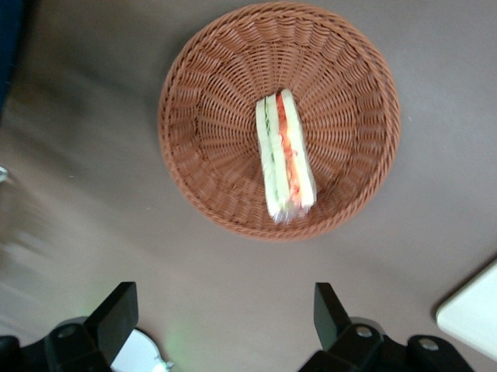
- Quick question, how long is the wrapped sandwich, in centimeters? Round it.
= 16
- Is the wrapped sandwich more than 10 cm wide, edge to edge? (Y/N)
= N
